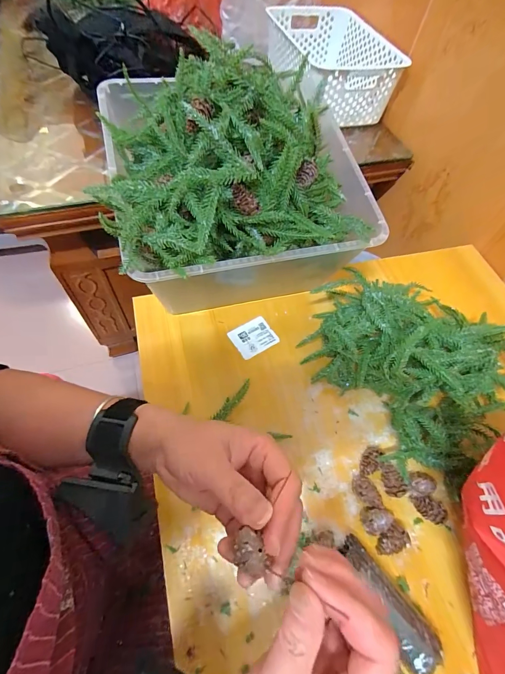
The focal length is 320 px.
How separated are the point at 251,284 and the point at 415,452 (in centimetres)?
28.8

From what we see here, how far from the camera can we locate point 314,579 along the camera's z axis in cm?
15.1

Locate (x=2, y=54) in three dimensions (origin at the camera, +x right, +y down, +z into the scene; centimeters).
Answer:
(-60.9, -68.6, 78.1)

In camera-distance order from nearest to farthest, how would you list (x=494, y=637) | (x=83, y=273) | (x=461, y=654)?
(x=494, y=637) → (x=461, y=654) → (x=83, y=273)

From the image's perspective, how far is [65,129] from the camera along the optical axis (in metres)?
0.626

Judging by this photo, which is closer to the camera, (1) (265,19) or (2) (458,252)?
(2) (458,252)

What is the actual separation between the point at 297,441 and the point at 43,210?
51.3 cm

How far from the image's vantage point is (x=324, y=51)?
844mm

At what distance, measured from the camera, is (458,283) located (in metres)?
0.590

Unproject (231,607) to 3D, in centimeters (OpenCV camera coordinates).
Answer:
(-1.9, 25.0, 29.7)

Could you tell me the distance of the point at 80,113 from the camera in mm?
661

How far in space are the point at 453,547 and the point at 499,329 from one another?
0.258m

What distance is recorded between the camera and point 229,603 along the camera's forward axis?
11.74 inches

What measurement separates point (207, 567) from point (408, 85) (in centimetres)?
88.9

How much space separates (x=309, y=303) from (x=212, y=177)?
0.827ft

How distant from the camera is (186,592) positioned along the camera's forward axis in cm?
29.9

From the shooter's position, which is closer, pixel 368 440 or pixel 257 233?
pixel 257 233

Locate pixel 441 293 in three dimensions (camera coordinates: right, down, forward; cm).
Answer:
(34.9, -8.0, 59.2)

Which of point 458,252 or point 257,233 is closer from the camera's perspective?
point 257,233

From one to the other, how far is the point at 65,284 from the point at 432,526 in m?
0.748

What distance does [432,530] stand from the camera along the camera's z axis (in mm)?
344

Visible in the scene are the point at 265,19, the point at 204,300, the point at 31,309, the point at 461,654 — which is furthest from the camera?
the point at 31,309

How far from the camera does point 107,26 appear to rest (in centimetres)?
65.2
